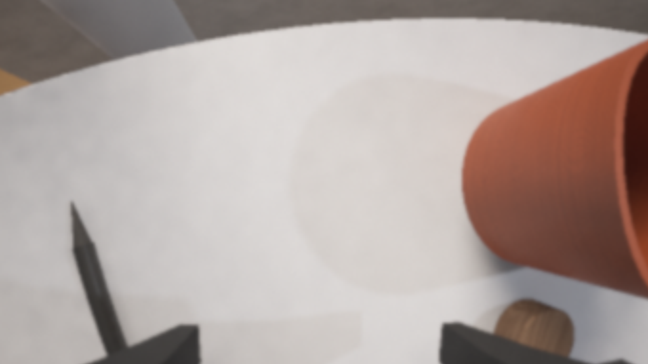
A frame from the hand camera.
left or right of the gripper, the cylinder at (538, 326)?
right
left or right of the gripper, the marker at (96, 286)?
left
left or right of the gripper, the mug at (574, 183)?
right
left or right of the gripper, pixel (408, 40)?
right
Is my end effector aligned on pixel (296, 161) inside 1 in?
no
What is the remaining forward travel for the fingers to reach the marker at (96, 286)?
30 mm
